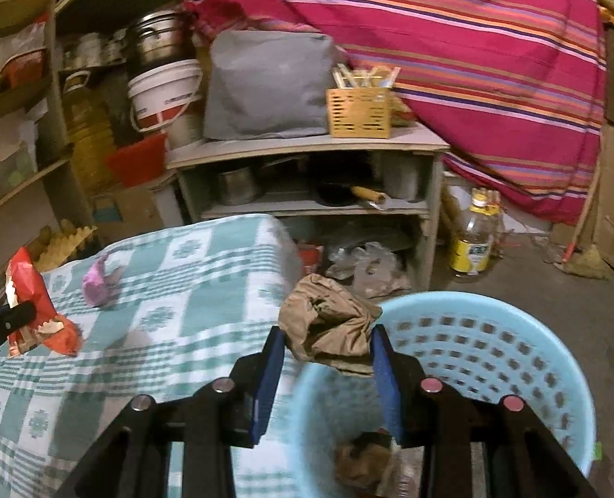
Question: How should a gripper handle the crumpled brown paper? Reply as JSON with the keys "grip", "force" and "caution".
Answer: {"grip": "pinch it from both sides", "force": "light", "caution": "avoid tearing it or letting it slip out"}

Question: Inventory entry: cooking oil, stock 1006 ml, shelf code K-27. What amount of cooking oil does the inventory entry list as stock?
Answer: The entry lists 1006 ml of cooking oil in stock.

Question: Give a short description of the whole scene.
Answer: This is a cluttered indoor storage or kitchen area with a table covered in a checked cloth and shelves holding pots and containers. A striped pink-red cloth hangs at the back. In the foreground, a two-fingered gripper works close to an open plastic basket.

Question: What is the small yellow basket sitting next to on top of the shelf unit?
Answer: The yellow basket is next to a large grey covered object.

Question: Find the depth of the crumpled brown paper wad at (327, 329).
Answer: 5.2 in.

